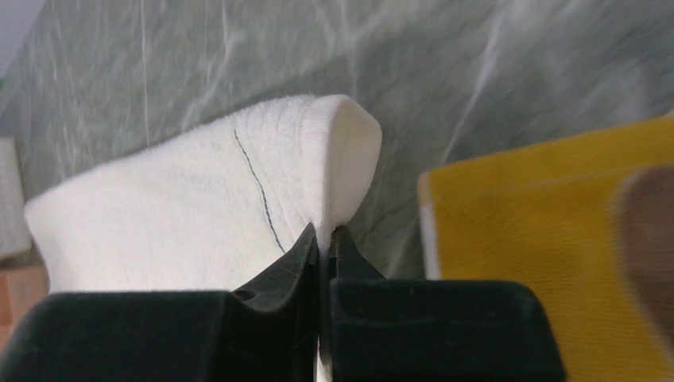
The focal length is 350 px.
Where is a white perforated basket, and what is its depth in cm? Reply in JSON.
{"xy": [15, 235], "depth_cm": 55.8}
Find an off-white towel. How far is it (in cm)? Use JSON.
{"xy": [179, 218], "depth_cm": 28.1}
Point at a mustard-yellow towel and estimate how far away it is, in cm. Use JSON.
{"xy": [548, 214], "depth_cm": 12.0}
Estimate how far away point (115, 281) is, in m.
0.375
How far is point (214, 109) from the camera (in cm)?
24.4
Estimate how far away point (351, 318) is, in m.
0.032
